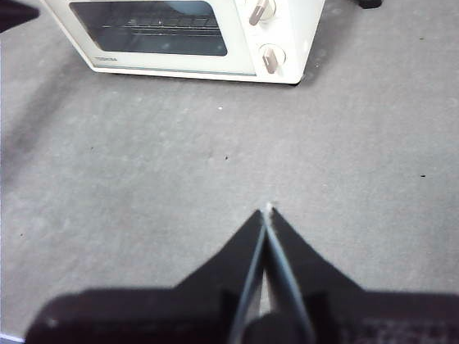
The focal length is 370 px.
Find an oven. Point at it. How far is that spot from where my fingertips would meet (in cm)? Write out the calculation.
Where the fingertips would meet: at (268, 217), depth: about 13.4 cm
Oven: at (245, 42), depth: about 48.6 cm
Ahead = object depth - fingertip depth = 48.6 - 13.4 = 35.2 cm
Right of the fingertips: about -3.1 cm
Down from the fingertips: about -16.3 cm
Distance = sqrt(ahead^2 + right^2 + down^2) = sqrt(35.2^2 + (-3.1)^2 + (-16.3)^2) = 38.9 cm
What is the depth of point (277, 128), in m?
0.518
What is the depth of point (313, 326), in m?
0.066
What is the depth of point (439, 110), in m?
0.484
